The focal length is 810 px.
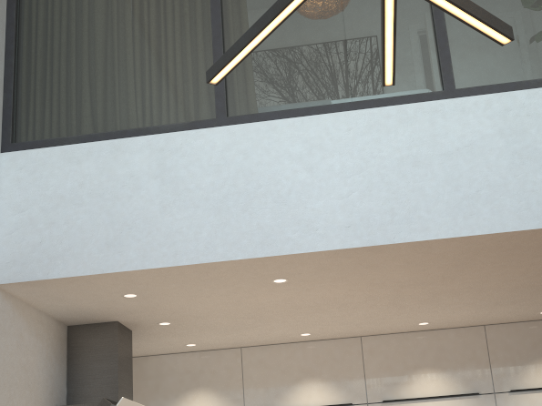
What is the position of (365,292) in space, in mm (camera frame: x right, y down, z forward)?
(533, 505, 4523)

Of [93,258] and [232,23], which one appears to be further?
[232,23]

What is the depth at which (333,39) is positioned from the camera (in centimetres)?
419

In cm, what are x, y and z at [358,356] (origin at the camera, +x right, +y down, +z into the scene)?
(61, 108, 561)

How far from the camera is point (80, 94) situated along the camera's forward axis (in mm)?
4279

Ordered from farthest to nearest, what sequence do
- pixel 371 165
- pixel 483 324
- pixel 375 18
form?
pixel 483 324 → pixel 375 18 → pixel 371 165

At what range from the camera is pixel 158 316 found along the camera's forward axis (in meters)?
4.73

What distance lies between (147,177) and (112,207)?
0.22 m

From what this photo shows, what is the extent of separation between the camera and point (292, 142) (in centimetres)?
396

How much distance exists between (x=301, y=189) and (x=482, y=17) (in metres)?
2.58

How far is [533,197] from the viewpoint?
3703mm

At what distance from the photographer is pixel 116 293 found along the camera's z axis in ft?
13.8

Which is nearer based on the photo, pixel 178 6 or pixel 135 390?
pixel 178 6

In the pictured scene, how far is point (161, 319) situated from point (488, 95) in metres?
2.28

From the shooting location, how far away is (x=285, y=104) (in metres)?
4.09

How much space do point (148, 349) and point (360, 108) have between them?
8.32ft

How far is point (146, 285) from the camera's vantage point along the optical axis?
13.4 feet

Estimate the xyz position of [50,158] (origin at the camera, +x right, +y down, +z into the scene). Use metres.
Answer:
(-1.12, -0.22, 4.12)

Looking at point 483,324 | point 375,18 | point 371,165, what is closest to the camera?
point 371,165

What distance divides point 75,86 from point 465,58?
201 centimetres

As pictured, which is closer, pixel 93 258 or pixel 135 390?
pixel 93 258

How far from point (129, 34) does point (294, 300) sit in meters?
1.72

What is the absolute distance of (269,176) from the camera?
392cm
